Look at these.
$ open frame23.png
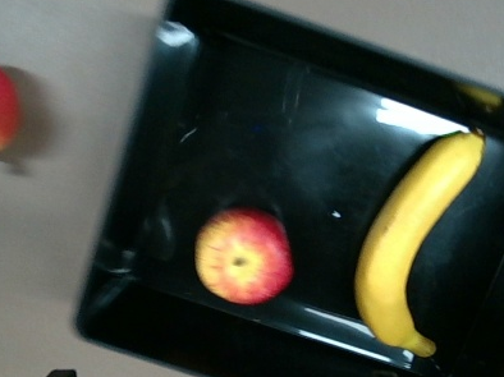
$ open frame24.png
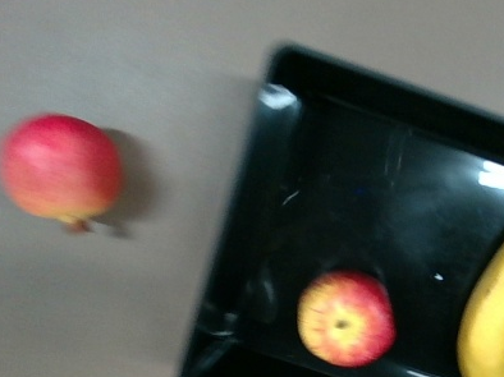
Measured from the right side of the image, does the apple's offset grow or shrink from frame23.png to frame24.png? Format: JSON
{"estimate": "shrink"}
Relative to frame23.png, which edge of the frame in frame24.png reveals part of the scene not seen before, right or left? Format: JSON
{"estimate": "left"}
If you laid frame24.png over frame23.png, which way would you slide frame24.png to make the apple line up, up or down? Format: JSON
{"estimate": "up"}
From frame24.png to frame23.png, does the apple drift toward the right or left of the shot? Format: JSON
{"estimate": "left"}
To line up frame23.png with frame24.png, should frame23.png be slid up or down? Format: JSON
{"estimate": "down"}
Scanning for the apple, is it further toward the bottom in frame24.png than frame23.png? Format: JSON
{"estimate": "yes"}
